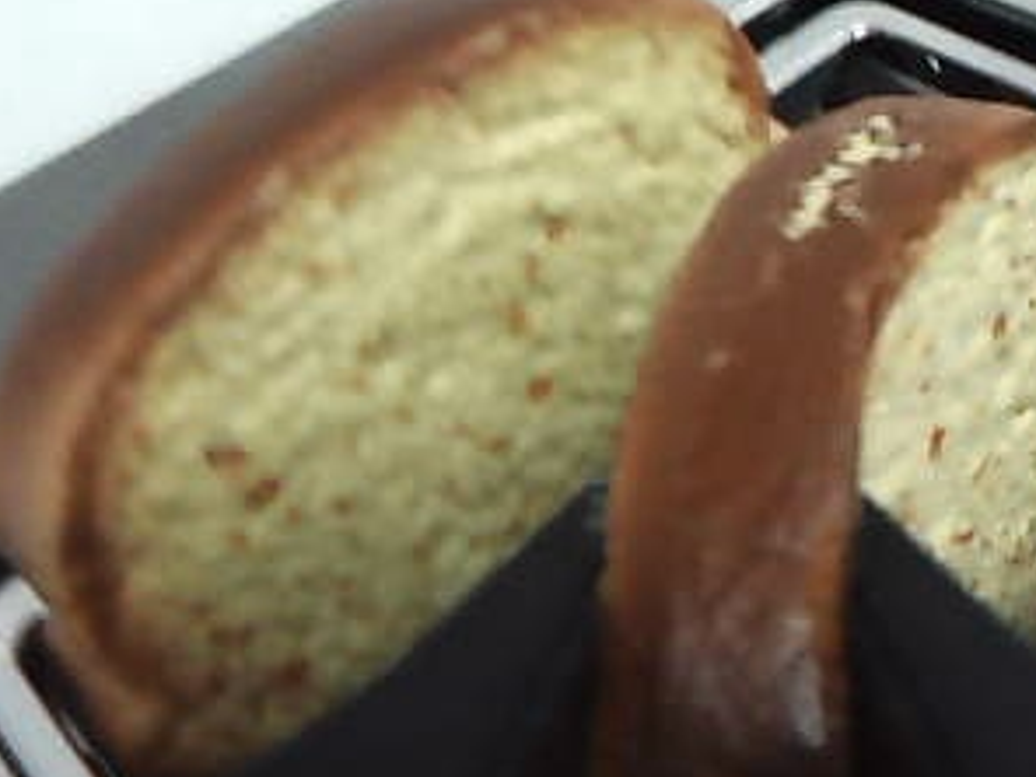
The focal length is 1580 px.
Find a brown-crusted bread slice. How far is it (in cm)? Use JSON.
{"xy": [323, 372], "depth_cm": 18.0}
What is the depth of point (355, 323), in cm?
18.2
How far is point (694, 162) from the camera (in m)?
0.201
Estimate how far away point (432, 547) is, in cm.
18.8
